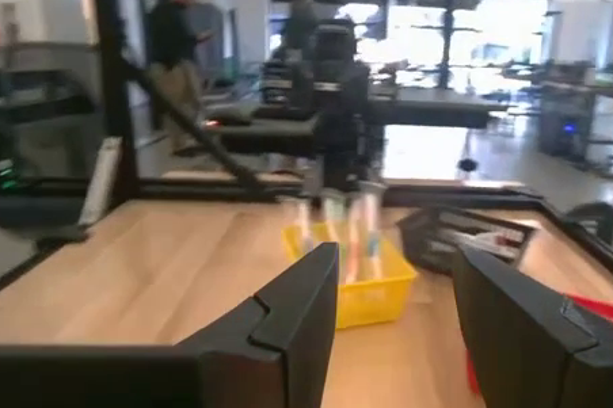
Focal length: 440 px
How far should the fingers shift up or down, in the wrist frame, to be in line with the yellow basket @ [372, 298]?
Down by 19.7 centimeters.
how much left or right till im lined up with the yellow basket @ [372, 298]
Left by 0.3 centimeters.
